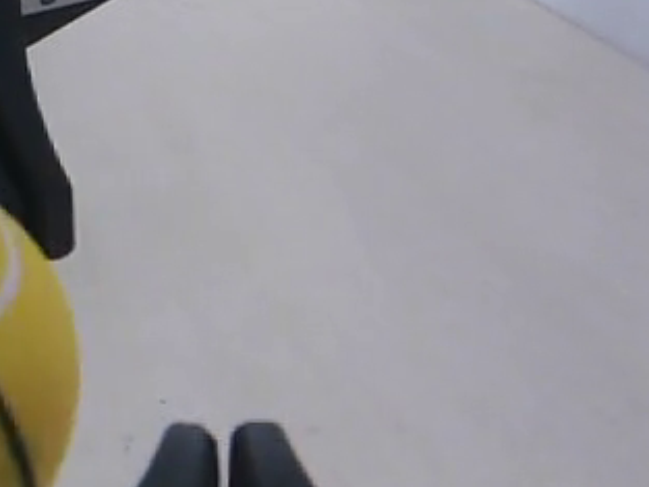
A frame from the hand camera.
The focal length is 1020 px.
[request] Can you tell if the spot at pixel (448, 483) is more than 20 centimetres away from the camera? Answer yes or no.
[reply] Yes.
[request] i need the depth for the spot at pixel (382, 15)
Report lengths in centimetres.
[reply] 71.7 centimetres.
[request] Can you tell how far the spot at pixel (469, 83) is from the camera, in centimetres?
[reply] 62.3 centimetres.
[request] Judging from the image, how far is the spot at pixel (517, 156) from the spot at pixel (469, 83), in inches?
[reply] 3.7 inches.
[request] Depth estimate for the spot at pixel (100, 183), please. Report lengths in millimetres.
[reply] 495 millimetres.
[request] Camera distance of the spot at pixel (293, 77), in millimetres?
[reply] 617 millimetres.
